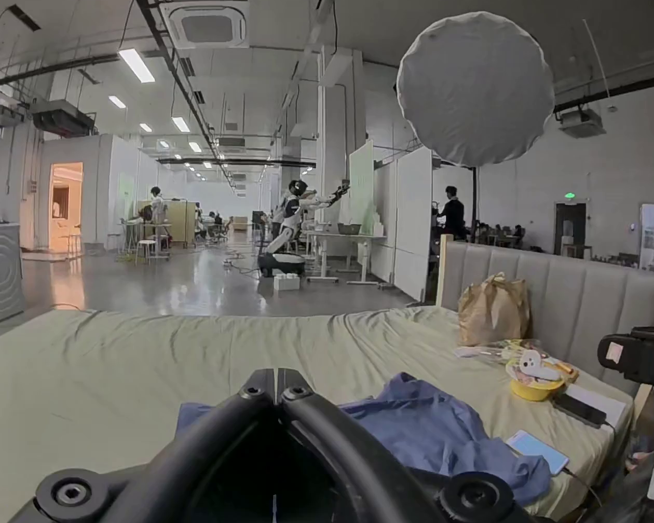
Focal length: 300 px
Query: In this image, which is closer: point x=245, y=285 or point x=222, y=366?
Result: point x=222, y=366
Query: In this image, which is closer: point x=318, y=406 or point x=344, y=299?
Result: point x=318, y=406
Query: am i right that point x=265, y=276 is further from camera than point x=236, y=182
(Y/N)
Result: N
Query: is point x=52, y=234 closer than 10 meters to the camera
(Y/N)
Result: Y
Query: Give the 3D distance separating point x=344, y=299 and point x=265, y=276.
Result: 1.45 meters
